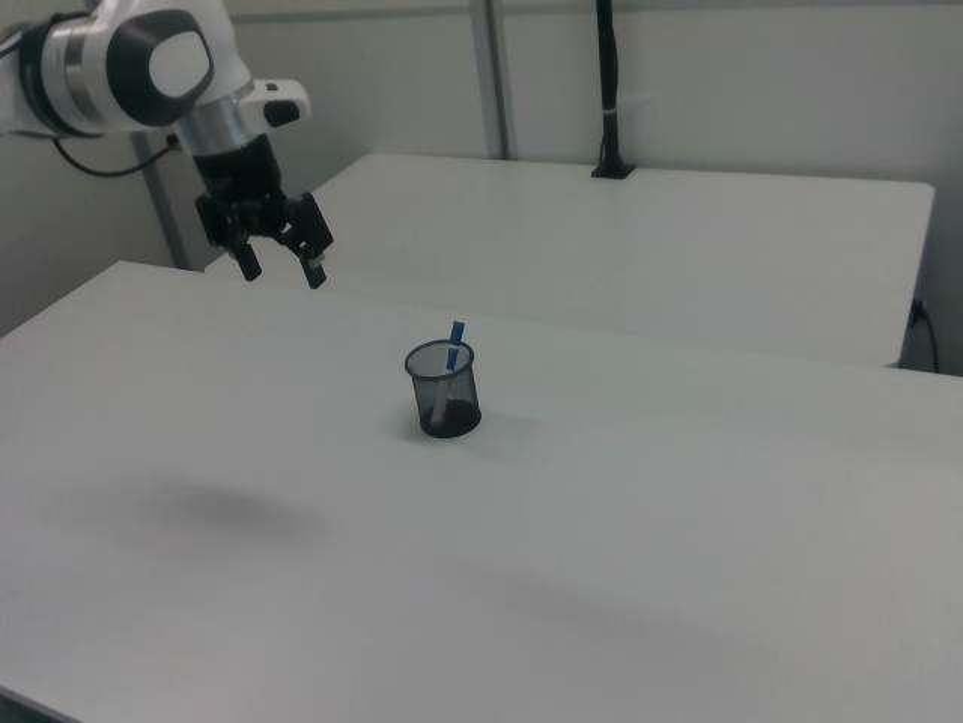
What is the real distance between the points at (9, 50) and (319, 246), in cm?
31.7
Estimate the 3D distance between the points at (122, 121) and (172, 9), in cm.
10.6
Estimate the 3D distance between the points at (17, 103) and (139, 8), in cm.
13.3
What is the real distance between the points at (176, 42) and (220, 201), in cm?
18.2
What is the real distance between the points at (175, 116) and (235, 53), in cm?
10.8
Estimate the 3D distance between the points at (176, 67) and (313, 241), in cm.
21.9
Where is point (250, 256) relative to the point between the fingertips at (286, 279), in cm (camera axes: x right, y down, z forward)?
-4.2, -2.6, 1.0
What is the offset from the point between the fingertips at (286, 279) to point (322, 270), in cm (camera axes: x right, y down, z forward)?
4.6, -0.6, -3.5
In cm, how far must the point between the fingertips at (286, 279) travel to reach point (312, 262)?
6.3
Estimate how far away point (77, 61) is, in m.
0.737
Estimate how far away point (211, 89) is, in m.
0.832
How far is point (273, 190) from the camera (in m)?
0.912
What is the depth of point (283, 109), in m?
0.870
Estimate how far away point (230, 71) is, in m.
0.842
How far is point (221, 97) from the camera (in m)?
0.843
